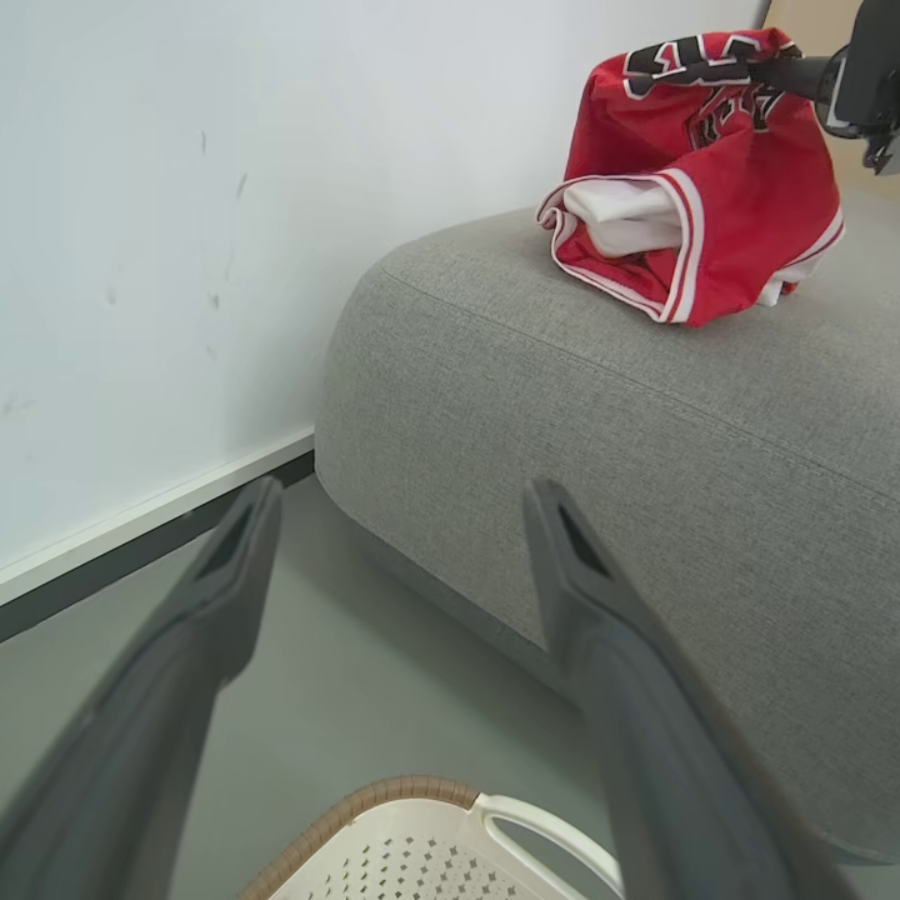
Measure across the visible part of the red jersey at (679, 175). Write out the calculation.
Physical span ≈ 18.2 cm
Endpoints: (642, 49), (721, 317)
Apparent span = √((721 − 642)² + (317 − 49)²) = 279 px
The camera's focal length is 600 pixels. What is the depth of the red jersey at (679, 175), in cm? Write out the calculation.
Depth = focal length × physical span / apparent span = 600 × 18.2 / 279 = 39.1 cm
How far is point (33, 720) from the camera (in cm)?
45.6
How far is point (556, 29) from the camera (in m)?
0.697
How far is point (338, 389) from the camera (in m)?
0.489
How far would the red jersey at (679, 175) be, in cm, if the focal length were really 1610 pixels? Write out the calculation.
Depth = focal length × physical span / apparent span = 1610 × 18.2 / 279 = 105.0 cm
